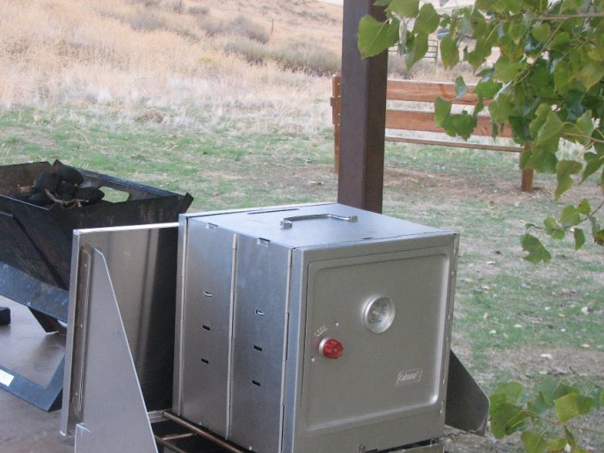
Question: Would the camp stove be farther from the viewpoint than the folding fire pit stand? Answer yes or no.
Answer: no

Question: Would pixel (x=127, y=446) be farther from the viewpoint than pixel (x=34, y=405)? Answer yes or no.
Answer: no

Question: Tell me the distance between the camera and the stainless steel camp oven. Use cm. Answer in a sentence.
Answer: From the lens, the stainless steel camp oven is about 191 centimetres away.

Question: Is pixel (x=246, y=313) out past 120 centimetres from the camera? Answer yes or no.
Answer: yes

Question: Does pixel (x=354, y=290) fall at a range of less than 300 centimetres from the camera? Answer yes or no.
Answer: yes

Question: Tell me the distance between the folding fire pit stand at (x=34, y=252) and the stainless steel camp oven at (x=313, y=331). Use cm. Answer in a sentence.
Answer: The Euclidean distance from the folding fire pit stand at (x=34, y=252) to the stainless steel camp oven at (x=313, y=331) measures 76 centimetres.

